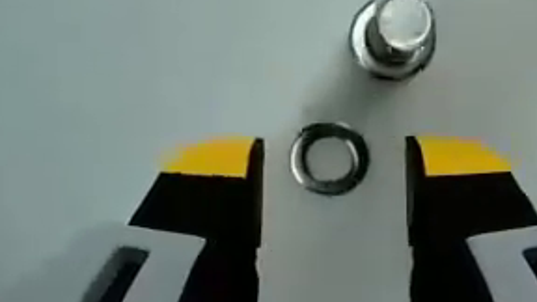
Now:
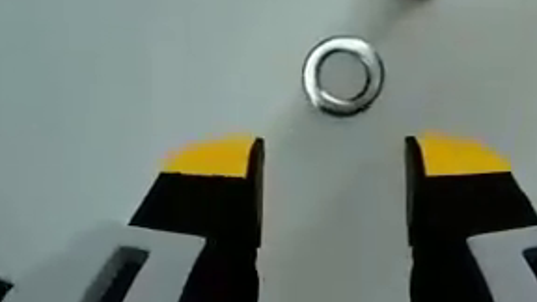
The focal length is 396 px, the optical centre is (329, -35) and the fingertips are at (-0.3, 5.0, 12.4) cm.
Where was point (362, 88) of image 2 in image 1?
[349, 168]
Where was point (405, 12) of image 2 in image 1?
[385, 92]
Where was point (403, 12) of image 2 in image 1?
[384, 92]
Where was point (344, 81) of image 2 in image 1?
[331, 163]
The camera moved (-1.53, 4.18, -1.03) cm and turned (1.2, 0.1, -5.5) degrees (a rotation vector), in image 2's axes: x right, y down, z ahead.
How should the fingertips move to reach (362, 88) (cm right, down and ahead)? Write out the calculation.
In image 1: (349, 168)
Lens distortion: too large to triangulate
Depth by eye: about 17.3 cm
Right of the camera: about 1.5 cm
Down from the camera: about 5.6 cm
Offset = (right, down, depth) - fingertips = (1.5, 5.6, 17.3) - (-0.3, 5.0, 12.4) = (1.8, 0.6, 4.9) cm
Is that point where the fingertips would close? no
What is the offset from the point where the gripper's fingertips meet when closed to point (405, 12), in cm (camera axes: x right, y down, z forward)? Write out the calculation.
In image 1: (385, 92)
Lens distortion: small
Corrected for the turn = (385, 92) rotated by (-1.2, -0.1, 5.5) degrees = (372, 106)
Disparity in y = 106 - 12 = 94 px
Pixels from centre = 106 - (-35) = 141 px
Depth = (focal length * move down - pixels from centre * move ahead) / disparity = (396 * 4.18 - 141 * (-1.03)) / 94 = (1655.28 - (-145.23)) / 94 = 1800.51 / 94 = 19.2 cm
Right of the camera = (x - centre x) * depth / focal length = (405 - 329) * 19.2 / 396 = 3.7 cm
Down from the camera = (y - centre y) * depth / focal length = (12 - (-35)) * 19.2 / 396 = 2.3 cm
Offset = (right, down, depth) - fingertips = (3.7, 2.3, 19.2) - (-0.3, 5.0, 12.4) = (4.0, -2.7, 6.8) cm
Is that point where the fingertips would close? no
